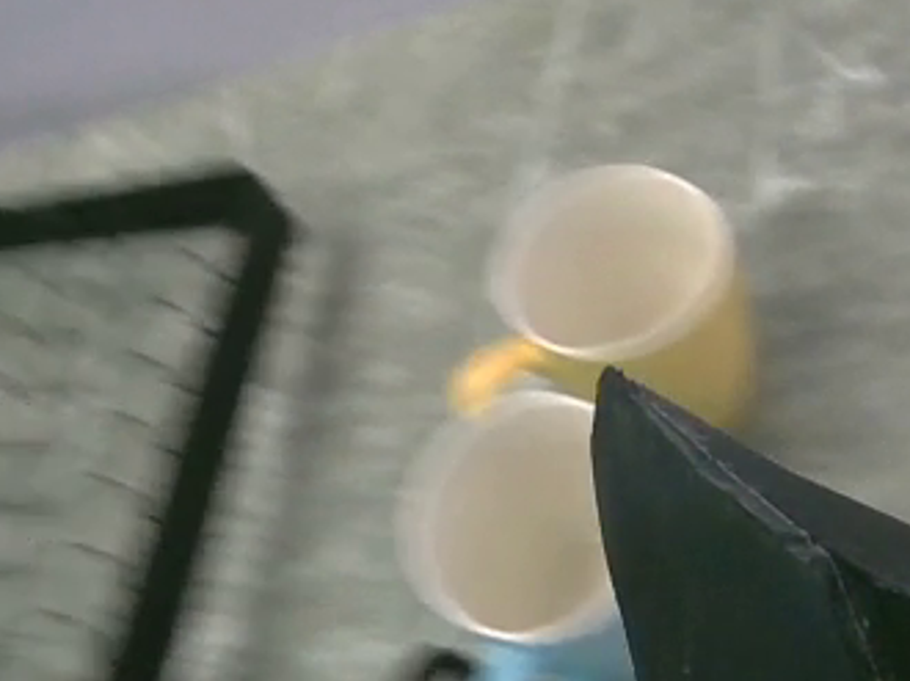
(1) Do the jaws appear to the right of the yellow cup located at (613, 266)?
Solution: no
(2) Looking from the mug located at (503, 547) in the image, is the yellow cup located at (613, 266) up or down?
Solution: up
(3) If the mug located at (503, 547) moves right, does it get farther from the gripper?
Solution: yes
